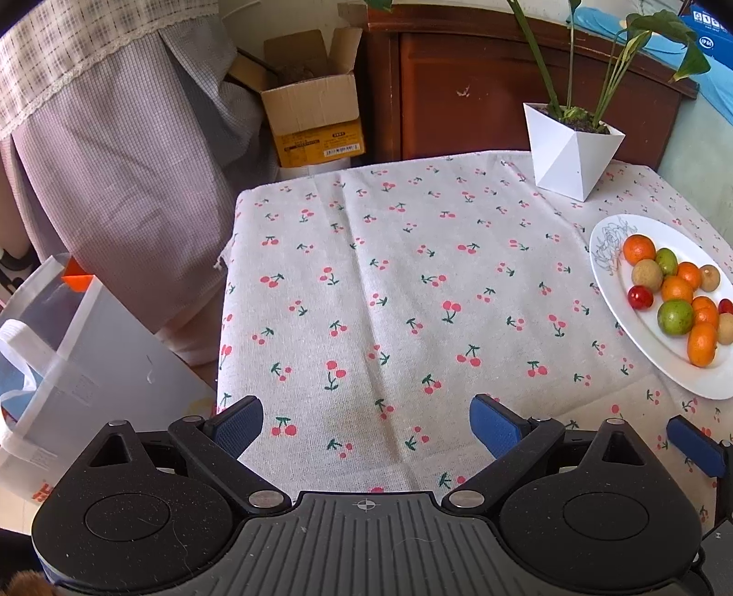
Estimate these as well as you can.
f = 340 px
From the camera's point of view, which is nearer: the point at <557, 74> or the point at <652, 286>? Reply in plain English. Going with the point at <652, 286>.
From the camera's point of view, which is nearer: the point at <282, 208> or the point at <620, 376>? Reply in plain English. Going with the point at <620, 376>.
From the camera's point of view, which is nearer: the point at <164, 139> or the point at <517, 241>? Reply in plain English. Going with the point at <517, 241>.
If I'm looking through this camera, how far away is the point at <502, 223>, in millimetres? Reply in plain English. The camera is 275 millimetres from the point at <502, 223>.
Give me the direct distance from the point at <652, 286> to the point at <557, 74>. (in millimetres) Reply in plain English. Close to 247 millimetres.
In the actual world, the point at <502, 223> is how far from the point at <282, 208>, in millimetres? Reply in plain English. I'd say 196 millimetres.
